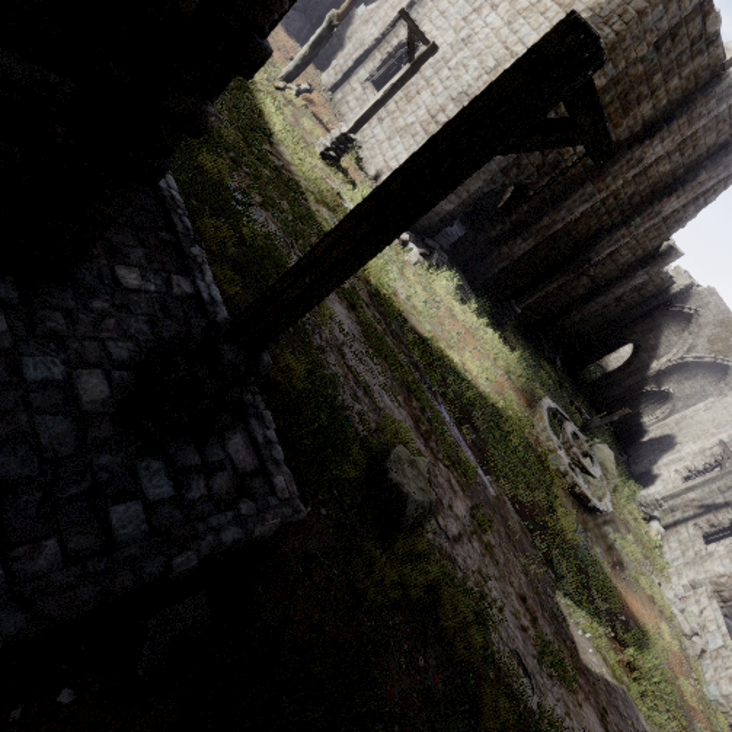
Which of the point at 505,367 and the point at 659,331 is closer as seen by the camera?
the point at 505,367

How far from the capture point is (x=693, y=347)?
27630 mm

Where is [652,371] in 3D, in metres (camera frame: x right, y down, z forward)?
(18.73, 0.36, 29.00)

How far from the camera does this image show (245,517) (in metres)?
4.90

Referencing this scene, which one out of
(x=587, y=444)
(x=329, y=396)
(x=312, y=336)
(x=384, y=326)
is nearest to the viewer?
(x=329, y=396)

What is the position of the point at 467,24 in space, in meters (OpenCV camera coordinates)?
(3.83, -12.87, 16.37)

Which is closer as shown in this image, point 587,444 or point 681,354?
point 587,444

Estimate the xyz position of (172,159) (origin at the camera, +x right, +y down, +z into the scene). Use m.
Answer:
(-3.27, -3.54, 7.99)

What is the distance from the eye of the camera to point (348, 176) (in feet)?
52.2

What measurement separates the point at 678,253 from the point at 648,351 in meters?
7.93

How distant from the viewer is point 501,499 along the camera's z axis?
423 inches

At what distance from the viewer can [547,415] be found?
16191 mm

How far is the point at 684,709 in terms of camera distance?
11.9 metres

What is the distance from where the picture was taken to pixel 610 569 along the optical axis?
13381mm

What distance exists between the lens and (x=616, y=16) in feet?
39.4

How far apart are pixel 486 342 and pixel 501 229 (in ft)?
16.6

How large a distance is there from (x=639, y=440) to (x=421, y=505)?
28.5m

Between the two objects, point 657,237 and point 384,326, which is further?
point 657,237

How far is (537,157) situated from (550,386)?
10.4m

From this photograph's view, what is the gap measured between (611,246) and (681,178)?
390 centimetres

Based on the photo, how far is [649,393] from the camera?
98.2ft

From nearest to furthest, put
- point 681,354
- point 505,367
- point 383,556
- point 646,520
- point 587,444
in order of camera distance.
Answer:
1. point 383,556
2. point 587,444
3. point 505,367
4. point 646,520
5. point 681,354

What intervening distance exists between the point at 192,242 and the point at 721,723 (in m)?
18.2
